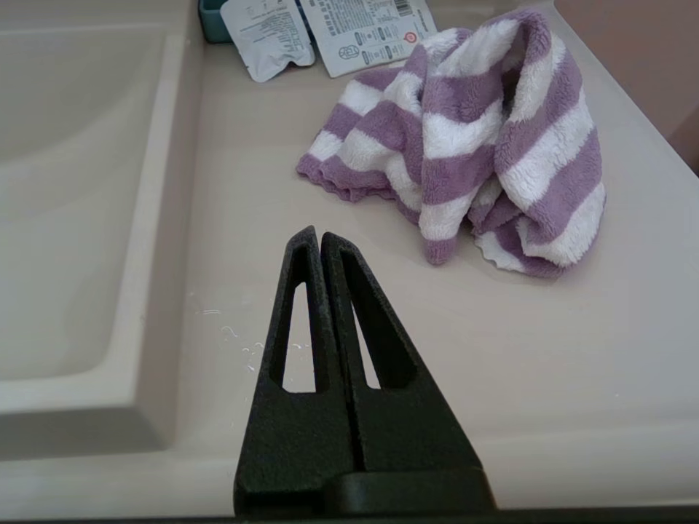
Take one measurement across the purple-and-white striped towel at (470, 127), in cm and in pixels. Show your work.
True size ≈ 17.4 cm
Edges: (385, 69), (601, 217)
Size in the image = sqrt((601 - 385)^2 + (217 - 69)^2) = 262 px
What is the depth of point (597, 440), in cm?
23.3
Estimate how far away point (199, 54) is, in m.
0.417
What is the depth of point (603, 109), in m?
0.386
